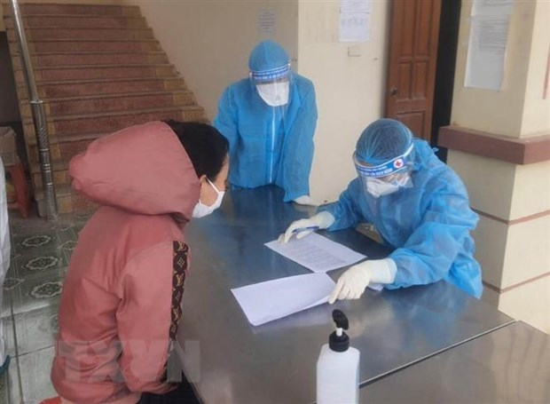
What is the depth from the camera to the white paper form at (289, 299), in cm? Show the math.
Edges: (241, 308), (335, 285)
Real size across the view ≈ 22.8 cm
Apparent size = √((335 - 241)² + (308 - 285)²) = 97 px
Focal length ≈ 490 px
Depth = focal length · real size / apparent size = 490 · 22.8 / 97 = 115.2 cm
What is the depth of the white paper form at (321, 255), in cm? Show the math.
Edges: (265, 243), (365, 257)
Real size across the view ≈ 28.9 cm
Apparent size = √((365 - 265)² + (257 - 243)²) = 101 px
Depth = focal length · real size / apparent size = 490 · 28.9 / 101 = 140.2 cm
